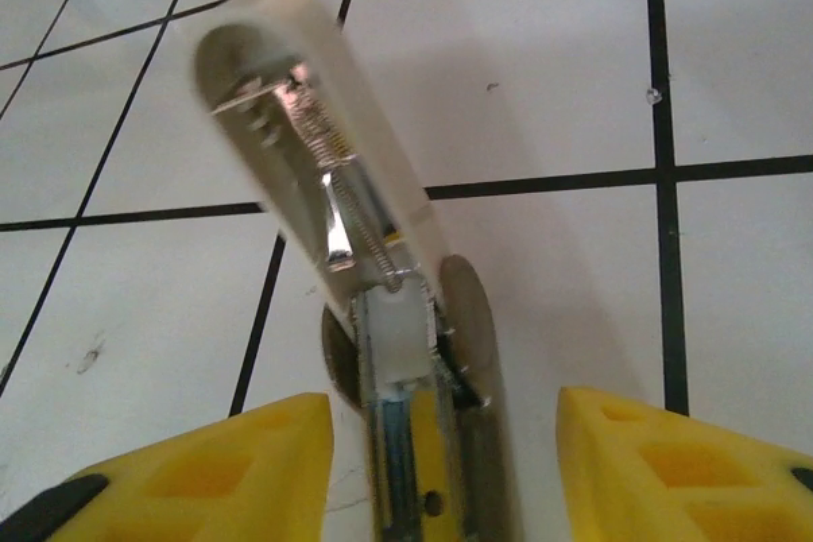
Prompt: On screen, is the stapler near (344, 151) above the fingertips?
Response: Yes

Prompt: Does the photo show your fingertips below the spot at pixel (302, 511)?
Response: No

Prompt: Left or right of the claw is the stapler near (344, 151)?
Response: Left

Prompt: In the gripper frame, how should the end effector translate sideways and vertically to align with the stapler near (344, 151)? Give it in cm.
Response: 1.6 cm left; 4.5 cm up

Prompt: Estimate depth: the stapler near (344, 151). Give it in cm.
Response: 8.3 cm

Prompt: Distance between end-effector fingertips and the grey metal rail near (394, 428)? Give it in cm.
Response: 0.9 cm

